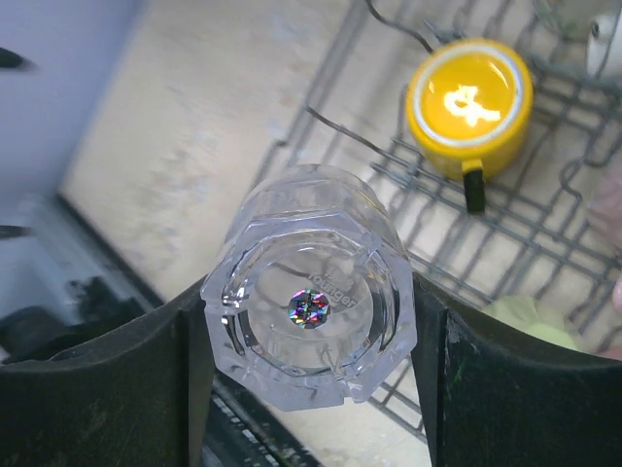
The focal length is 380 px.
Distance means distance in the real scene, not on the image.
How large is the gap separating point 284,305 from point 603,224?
299 millimetres

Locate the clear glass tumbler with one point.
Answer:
[311, 293]

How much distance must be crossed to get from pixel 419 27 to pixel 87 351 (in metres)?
0.390

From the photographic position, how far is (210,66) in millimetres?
465

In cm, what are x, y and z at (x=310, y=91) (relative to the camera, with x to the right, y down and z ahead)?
(-0.7, -15.7, 40.9)

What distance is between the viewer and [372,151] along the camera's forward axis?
0.377 m

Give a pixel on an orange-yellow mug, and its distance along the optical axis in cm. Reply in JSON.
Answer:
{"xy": [468, 102], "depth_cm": 25.5}

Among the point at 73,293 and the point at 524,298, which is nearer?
the point at 524,298

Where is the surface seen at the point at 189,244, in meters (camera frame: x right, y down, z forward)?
(-0.160, 0.007, 0.476)

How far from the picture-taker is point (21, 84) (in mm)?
493

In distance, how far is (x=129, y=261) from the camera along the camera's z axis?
1.703ft

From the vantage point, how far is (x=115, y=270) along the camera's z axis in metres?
0.526

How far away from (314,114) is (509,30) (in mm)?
194

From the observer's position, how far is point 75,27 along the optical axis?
0.499 meters

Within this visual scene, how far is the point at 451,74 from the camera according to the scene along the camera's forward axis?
0.259 meters

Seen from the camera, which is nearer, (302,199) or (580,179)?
(302,199)

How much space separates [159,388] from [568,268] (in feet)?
1.080

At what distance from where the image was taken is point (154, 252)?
0.500 metres
